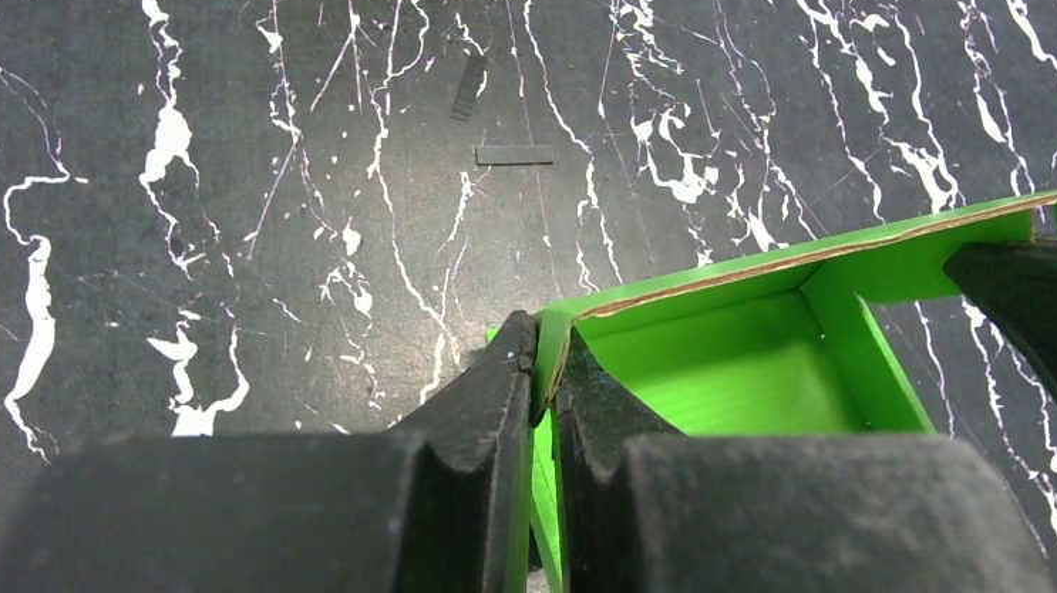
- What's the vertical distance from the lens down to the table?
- 21.0cm
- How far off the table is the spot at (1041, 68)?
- 0.0cm
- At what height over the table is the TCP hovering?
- 6.7cm
